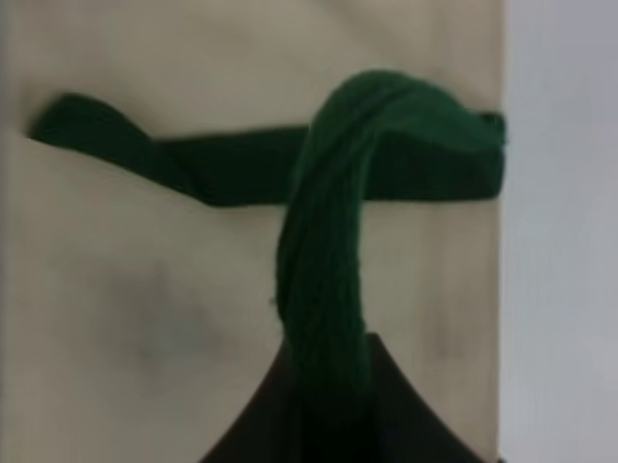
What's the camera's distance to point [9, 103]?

30.0 centimetres.

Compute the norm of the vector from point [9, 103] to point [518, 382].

34.8 centimetres.

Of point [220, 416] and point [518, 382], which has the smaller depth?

Point [220, 416].

